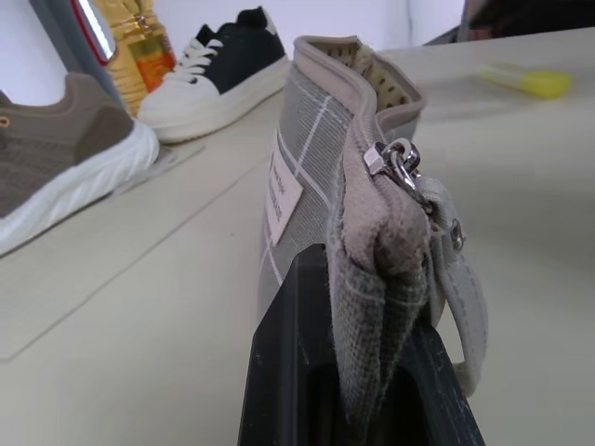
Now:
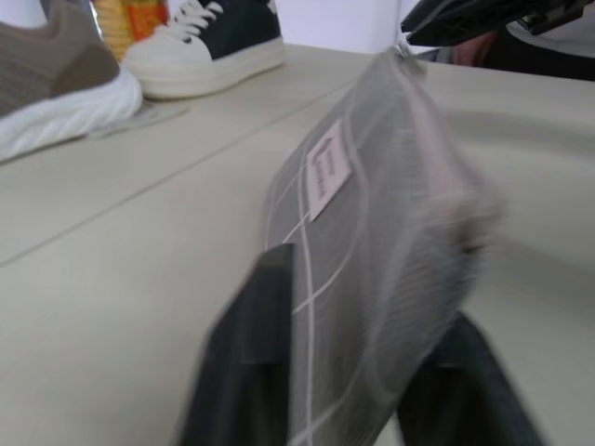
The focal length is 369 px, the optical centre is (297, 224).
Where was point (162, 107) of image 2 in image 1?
[179, 149]
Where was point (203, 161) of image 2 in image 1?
[220, 197]
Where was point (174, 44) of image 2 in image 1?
[182, 87]
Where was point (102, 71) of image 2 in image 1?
[117, 129]
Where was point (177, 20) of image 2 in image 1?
[182, 65]
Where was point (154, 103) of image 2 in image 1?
[172, 147]
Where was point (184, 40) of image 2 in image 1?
[190, 82]
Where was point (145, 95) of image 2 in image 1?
[162, 141]
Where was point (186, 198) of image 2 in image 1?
[205, 238]
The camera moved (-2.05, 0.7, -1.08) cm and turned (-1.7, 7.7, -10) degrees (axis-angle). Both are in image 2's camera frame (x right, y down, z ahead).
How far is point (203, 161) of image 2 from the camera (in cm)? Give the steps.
Same point in image 1: (220, 197)
Lens distortion: small
With the camera's turn undone = (220, 197) rotated by (1.7, -7.7, 10) degrees = (174, 167)
Shift in x = 174 − 203 = -29 px
Pixels from centre = 174 − 297 = -123 px
Depth = (focal length × move right − pixels from centre × move ahead) ÷ shift = (369 × (-2.05) − (-123) × (-1.08)) ÷ (-29) = (-756.45 − 132.84) ÷ (-29) = -889.29 ÷ (-29) = 30.7 cm
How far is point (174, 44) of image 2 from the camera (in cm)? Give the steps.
Same point in image 1: (182, 87)
Lens distortion: small
With the camera's turn undone = (182, 87) rotated by (1.7, -7.7, 10) degrees = (152, 44)
Shift in x = 152 − 174 = -22 px
Pixels from centre = 152 − 297 = -145 px
Depth = (focal length × move right − pixels from centre × move ahead) ÷ shift = (369 × (-2.05) − (-145) × (-1.08)) ÷ (-22) = (-756.45 − 156.6) ÷ (-22) = -913.05 ÷ (-22) = 41.5 cm
